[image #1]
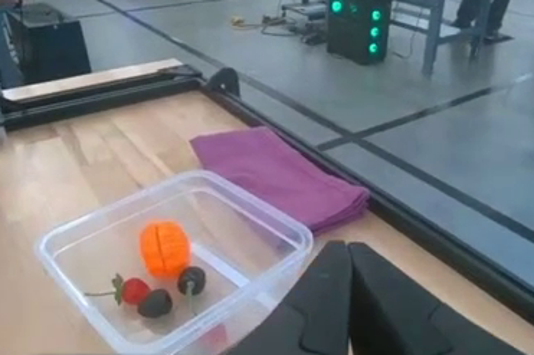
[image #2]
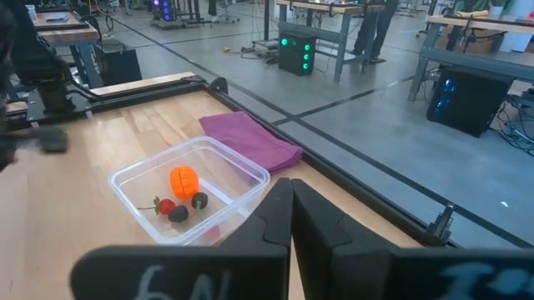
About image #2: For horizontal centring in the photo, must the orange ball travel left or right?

Right

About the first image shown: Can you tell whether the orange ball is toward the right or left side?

Left

